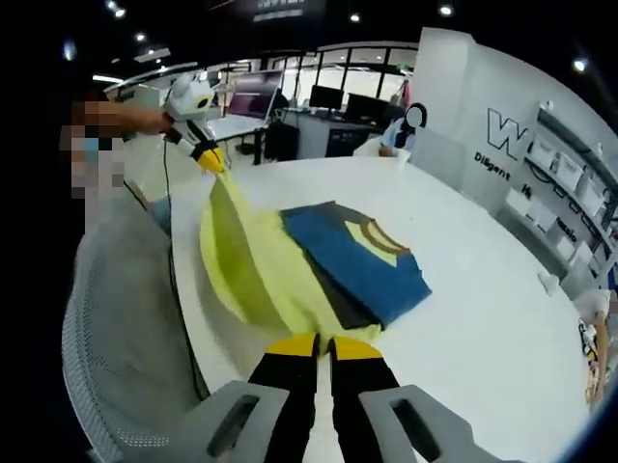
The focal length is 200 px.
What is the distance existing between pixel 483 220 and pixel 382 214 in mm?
577

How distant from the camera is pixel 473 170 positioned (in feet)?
6.22

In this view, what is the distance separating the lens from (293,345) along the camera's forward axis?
0.09 m

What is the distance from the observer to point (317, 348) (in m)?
0.09

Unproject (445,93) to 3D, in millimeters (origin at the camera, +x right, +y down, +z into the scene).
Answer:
(1566, -1848, 1679)

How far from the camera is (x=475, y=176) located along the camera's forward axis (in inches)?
74.73

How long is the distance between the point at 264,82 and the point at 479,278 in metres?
0.99

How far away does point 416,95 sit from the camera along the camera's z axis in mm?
1937

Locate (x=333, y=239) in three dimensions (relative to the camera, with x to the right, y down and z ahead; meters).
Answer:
(0.028, -0.003, 0.419)

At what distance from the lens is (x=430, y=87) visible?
1766 mm

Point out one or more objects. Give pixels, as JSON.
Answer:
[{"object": "yellow cloth", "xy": [256, 270]}]

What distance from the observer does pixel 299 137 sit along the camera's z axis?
2424mm

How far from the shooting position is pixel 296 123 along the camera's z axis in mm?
2374

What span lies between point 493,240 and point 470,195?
6.586 ft

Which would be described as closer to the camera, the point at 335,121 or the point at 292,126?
the point at 335,121

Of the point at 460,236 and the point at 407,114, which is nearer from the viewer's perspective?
the point at 460,236

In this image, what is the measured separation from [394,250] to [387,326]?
18.6cm

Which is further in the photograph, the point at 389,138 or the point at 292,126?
the point at 292,126
